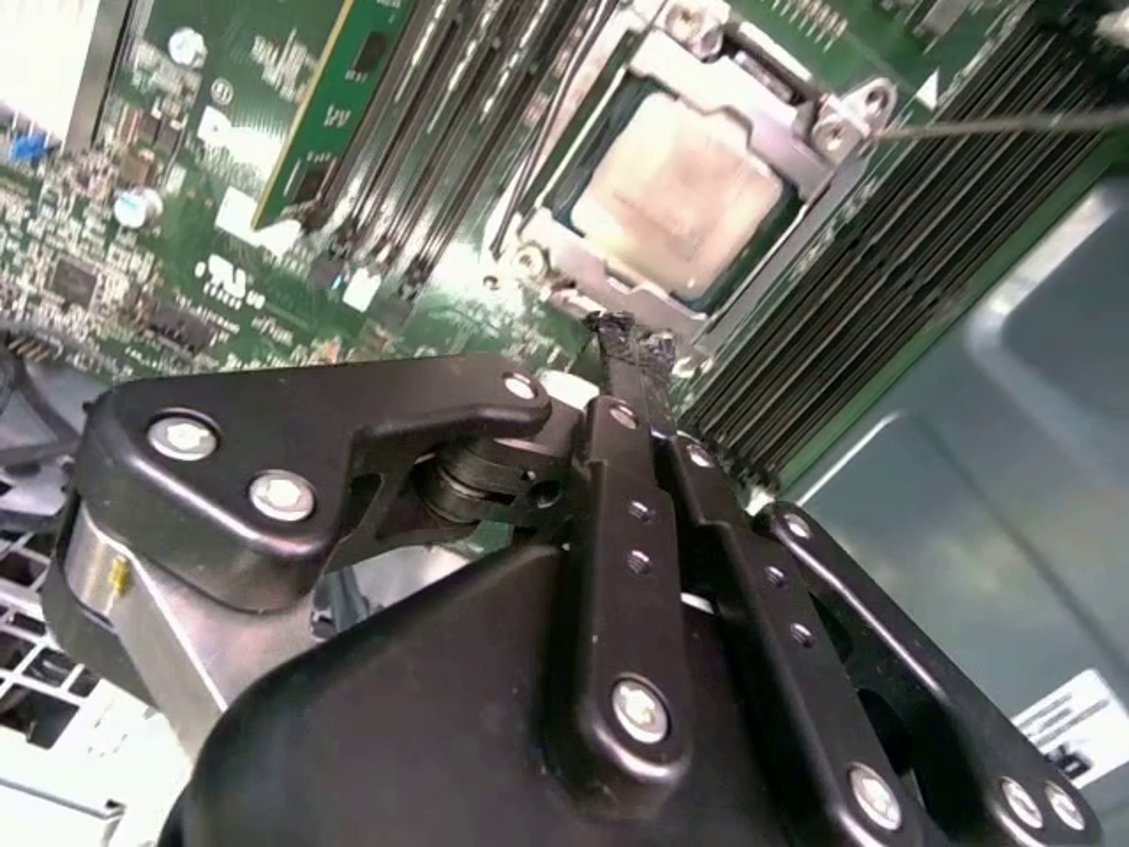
How wide must the gripper open to fit around the thin silver cpu cover @ (680, 194)? Report lengths in metres.
Answer: From the image, the width of the thin silver cpu cover @ (680, 194) is estimated at 0.043 m.
